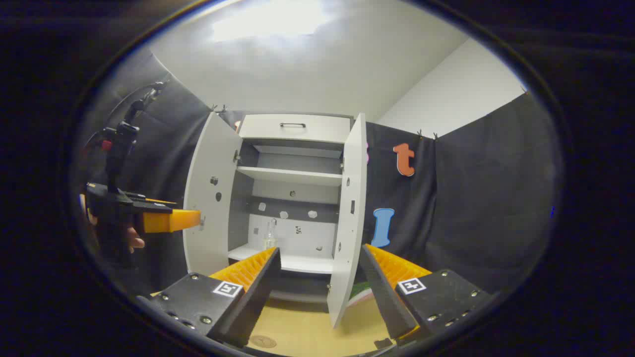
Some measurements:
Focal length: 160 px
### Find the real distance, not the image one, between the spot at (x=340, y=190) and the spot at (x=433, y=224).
768 millimetres

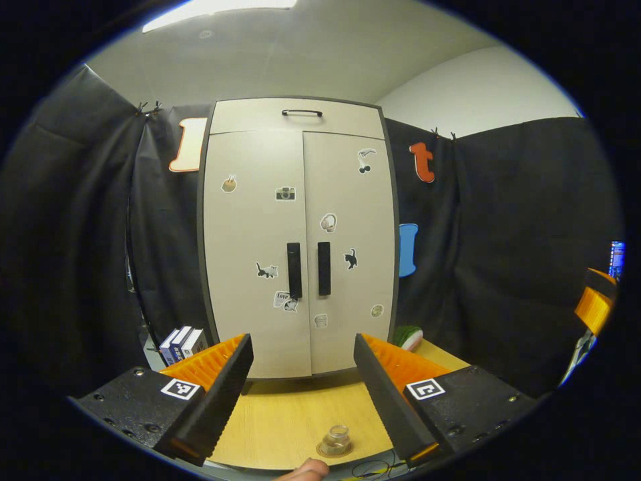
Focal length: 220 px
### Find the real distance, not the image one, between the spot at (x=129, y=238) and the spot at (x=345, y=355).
946 millimetres

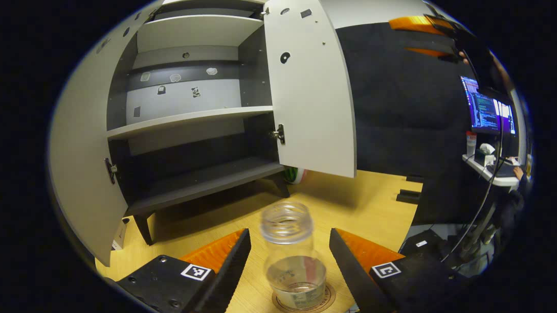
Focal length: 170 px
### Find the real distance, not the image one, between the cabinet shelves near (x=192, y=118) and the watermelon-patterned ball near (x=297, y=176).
441 millimetres

